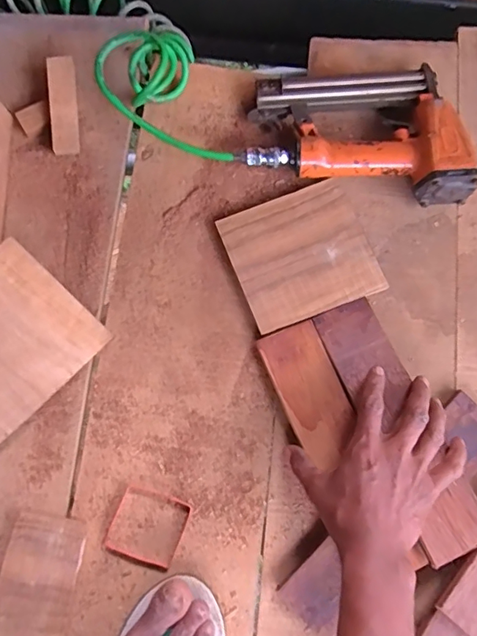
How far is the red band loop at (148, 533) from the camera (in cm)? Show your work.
Edges: (161, 492), (133, 560)
True span ≈ 7.4 cm
Span in pixels = √((161 - 133)² + (560 - 492)²) = 74 px
Focal length ≈ 480 px
Distance = focal length × true span / span in pixels = 480 × 7.4 / 74 = 48.0 cm
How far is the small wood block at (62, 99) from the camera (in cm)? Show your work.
Edges: (60, 56), (66, 155)
True span ≈ 11.4 cm
Span in pixels = √((66 - 60)² + (155 - 56)²) = 99 px
Distance = focal length × true span / span in pixels = 480 × 11.4 / 99 = 55.3 cm
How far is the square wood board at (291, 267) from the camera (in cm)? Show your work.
Edges: (236, 278), (363, 230)
True span ≈ 15.0 cm
Span in pixels = √((363 - 236)² + (278 - 230)²) = 136 px
Distance = focal length × true span / span in pixels = 480 × 15.0 / 136 = 52.9 cm
